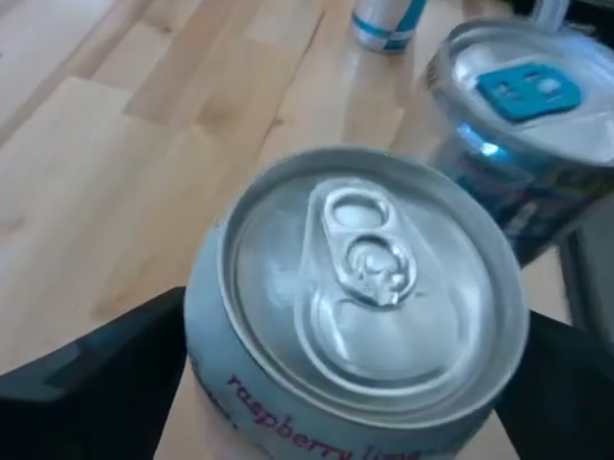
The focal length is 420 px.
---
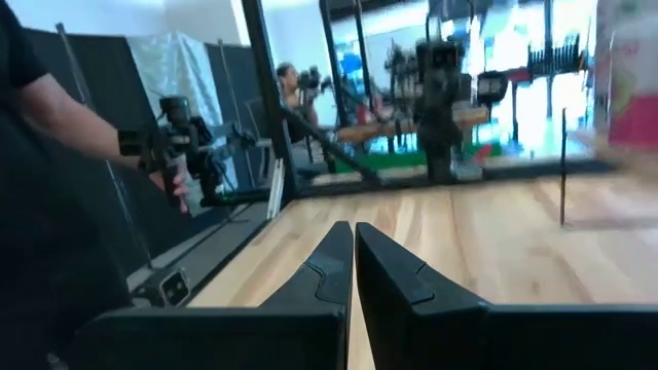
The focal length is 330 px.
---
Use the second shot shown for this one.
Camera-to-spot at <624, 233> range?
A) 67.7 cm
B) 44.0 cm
B) 44.0 cm
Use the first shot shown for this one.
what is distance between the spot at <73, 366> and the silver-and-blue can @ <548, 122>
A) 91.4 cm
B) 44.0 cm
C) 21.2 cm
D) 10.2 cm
D) 10.2 cm
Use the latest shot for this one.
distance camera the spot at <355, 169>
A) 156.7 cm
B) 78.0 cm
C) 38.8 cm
B) 78.0 cm
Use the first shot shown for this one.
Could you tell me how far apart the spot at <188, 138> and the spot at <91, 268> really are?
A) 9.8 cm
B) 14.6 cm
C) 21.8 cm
A) 9.8 cm
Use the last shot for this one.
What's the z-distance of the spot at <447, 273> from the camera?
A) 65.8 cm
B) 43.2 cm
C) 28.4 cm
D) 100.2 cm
B) 43.2 cm
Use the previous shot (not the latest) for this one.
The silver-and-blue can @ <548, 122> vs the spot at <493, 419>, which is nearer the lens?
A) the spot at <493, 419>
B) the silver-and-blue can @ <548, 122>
B) the silver-and-blue can @ <548, 122>
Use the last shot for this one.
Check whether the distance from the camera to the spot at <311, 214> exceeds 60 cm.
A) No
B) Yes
B) Yes
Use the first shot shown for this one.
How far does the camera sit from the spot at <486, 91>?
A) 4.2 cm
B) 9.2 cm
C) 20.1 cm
B) 9.2 cm
